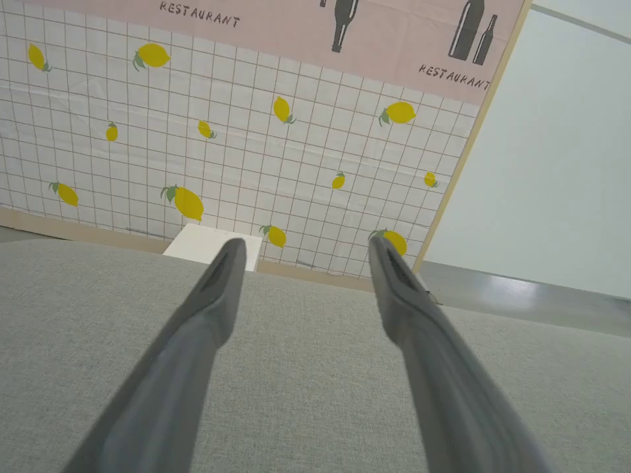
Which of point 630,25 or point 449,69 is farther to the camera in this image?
point 630,25

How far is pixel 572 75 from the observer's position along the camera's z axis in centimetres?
89.5

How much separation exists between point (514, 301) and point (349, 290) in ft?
3.464

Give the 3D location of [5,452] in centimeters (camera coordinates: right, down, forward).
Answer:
(-18.9, 13.3, 17.7)

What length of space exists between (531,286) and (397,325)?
56.09 inches

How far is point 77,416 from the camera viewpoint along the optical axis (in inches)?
8.15

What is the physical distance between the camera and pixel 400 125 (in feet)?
2.548

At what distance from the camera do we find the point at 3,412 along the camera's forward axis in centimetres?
19.6

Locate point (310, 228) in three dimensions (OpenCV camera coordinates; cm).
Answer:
(-1.6, -2.3, 89.8)

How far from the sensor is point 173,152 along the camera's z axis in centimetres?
78.3

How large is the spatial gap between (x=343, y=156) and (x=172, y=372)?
78.2 cm

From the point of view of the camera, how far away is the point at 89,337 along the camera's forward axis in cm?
26.3

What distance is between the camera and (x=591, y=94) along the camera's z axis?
921 millimetres

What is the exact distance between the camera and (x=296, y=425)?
9.47 inches

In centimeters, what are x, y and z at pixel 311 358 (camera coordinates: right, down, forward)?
(-0.5, 11.2, 30.1)

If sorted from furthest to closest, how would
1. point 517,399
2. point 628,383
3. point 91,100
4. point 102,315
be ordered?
point 91,100 > point 628,383 > point 517,399 > point 102,315

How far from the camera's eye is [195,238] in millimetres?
834

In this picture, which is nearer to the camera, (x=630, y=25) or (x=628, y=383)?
(x=628, y=383)

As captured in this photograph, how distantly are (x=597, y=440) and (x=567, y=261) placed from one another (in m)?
1.107

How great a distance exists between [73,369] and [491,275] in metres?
1.294

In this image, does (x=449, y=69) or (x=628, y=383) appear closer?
(x=628, y=383)

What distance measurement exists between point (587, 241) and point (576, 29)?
2.272ft

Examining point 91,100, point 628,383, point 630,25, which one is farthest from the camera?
point 630,25
